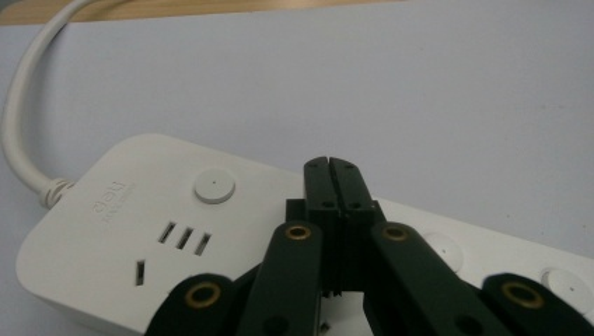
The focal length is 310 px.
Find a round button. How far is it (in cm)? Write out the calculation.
Pixel: (213, 185)
Edge pixels: (194, 186), (234, 186)
Size in the image = 234 - 194 = 40 px
Actual size ≈ 1.4 cm
Depth = focal length · actual size / size in the image = 310 · 1.4 / 40 = 10.8 cm
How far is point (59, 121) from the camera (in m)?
0.165
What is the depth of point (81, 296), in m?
0.084
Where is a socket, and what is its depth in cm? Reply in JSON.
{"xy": [184, 238], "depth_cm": 10.0}
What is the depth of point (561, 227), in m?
0.155
